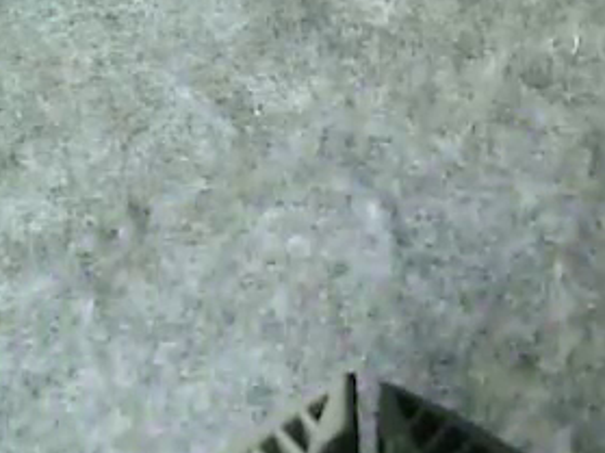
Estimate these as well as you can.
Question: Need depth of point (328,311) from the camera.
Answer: ~15.9 cm

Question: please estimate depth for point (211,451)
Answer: ~15.6 cm

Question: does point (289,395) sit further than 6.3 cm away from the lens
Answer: yes

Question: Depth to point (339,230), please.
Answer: ~16.2 cm

